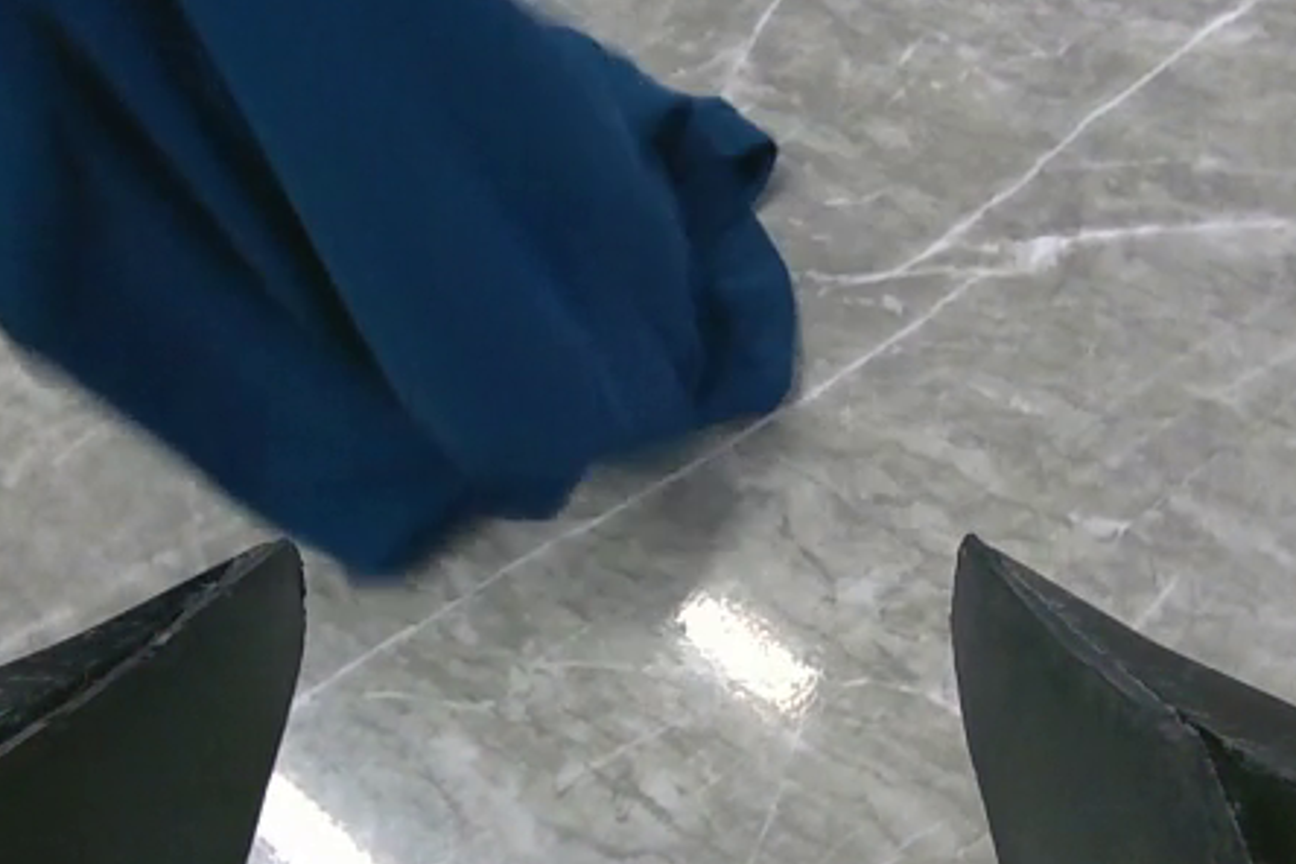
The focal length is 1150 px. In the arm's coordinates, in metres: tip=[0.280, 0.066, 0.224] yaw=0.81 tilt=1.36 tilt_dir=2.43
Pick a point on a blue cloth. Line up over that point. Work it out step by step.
Blue cloth: at (351, 223)
Going straight down, the gripper lands at: (812, 828)
Offset right in the picture ≈ -0.084 m
Offset up in the picture ≈ 0.115 m
Picture right, in the arm's axes = (cos(yaw), sin(yaw)) = (cos(0.81), sin(0.81)) = (0.689, 0.724)
Picture up, in the arm's axes = (-sin(yaw), cos(yaw)) = (-0.724, 0.689)
Move = offset right × picture right + offset up × picture up = -0.084 × (0.689, 0.724) + 0.115 × (-0.724, 0.689) = (-0.141, 0.018) m
New position = tip + move = (0.280, 0.066) + (-0.141, 0.018) = (0.139, 0.084) m
Distance to move = √((-0.141)² + 0.018²) = 0.142 m
Lined up before moving (within 0.02 m)? 0.142 ≥ 0.02, so no
